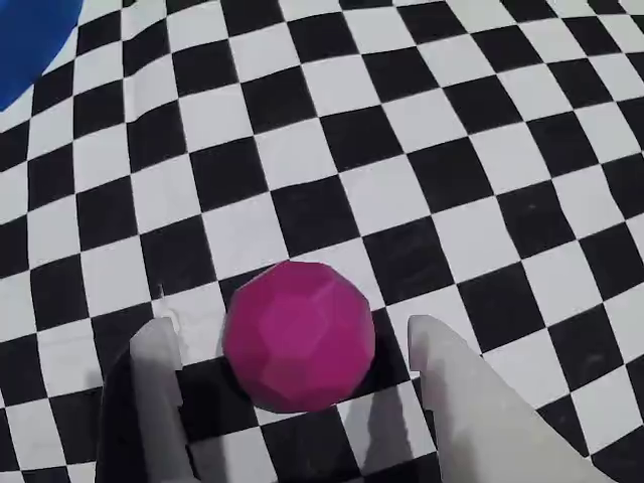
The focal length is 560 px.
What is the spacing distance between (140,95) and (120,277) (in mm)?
62

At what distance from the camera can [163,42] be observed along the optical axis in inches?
6.62

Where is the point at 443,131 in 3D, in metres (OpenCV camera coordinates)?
(0.024, -0.031, 0.161)

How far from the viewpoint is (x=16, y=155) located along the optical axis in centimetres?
15.4

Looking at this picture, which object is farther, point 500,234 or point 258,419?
point 500,234

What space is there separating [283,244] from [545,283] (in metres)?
0.073

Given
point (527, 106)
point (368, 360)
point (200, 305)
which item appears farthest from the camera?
point (527, 106)

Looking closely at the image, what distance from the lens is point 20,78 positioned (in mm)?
158

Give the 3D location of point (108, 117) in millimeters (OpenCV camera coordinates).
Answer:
(-83, -39, 159)

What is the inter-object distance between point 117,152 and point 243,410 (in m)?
0.087

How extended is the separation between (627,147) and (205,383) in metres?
0.148

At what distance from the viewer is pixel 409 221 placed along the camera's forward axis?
0.150m

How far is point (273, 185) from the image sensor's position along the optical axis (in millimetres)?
152

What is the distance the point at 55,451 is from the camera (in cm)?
12.0

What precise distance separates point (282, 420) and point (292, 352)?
33mm

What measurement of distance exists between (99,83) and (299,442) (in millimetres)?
134

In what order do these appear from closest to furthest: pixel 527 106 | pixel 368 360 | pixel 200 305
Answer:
pixel 368 360, pixel 200 305, pixel 527 106

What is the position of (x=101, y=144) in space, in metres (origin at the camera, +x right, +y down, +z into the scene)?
(-0.083, -0.030, 0.156)

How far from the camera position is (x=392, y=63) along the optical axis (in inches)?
6.69

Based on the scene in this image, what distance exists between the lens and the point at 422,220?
0.493 ft

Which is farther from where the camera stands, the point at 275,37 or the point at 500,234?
the point at 275,37

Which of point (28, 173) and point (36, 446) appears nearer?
point (36, 446)

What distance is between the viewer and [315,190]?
15.2 cm
